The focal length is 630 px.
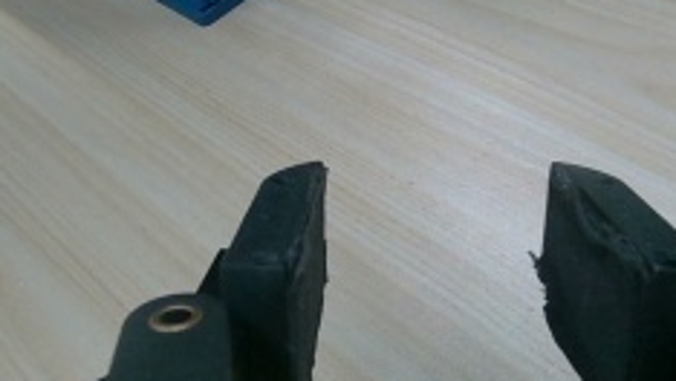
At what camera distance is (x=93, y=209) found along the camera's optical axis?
0.701 feet

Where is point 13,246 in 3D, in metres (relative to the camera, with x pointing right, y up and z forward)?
(-0.104, -0.018, 0.209)

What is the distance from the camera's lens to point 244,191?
20.8 centimetres

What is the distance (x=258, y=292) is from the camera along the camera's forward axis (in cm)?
7.3

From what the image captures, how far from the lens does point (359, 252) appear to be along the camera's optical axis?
18.7 centimetres

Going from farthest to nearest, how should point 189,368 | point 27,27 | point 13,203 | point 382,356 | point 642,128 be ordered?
point 27,27 → point 13,203 → point 642,128 → point 382,356 → point 189,368

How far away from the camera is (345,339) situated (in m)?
0.17

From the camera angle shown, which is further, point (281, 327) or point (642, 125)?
point (642, 125)

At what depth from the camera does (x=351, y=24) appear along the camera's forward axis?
25.2cm

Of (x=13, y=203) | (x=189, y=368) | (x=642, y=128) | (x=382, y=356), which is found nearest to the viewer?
(x=189, y=368)

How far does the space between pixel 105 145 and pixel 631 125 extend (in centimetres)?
18.2

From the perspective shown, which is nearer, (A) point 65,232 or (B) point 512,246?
(B) point 512,246

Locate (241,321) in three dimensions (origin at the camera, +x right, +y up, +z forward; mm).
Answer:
(-11, -15, 74)

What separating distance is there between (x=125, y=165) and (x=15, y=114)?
0.199 feet

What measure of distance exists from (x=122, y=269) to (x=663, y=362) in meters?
0.16

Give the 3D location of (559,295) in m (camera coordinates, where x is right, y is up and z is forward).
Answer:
(0.033, -0.016, 0.091)

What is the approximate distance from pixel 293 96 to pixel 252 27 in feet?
0.15

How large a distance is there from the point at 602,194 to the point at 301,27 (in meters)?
0.19

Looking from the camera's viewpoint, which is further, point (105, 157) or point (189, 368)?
point (105, 157)

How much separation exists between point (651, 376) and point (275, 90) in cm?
18.4

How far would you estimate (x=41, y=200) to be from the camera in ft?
0.72

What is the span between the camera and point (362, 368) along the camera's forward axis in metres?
0.17

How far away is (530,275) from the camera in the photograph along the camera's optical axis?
0.569 feet
